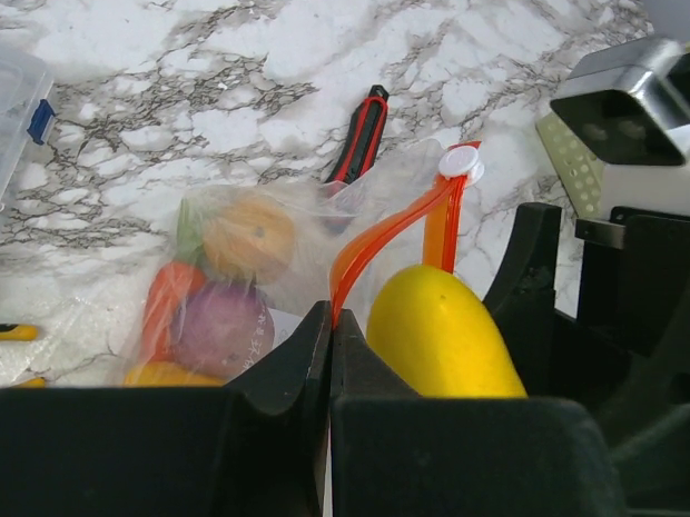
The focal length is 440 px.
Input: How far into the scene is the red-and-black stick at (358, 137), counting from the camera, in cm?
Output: 41.7 centimeters
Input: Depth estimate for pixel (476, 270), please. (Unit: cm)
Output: 45.6 centimeters
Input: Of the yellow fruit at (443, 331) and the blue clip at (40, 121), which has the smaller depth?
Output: the yellow fruit
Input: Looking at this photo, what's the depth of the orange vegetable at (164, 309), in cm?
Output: 33.5 centimeters
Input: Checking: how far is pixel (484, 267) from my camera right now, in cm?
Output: 45.9 centimeters
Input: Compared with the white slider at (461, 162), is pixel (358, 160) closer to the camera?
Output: no
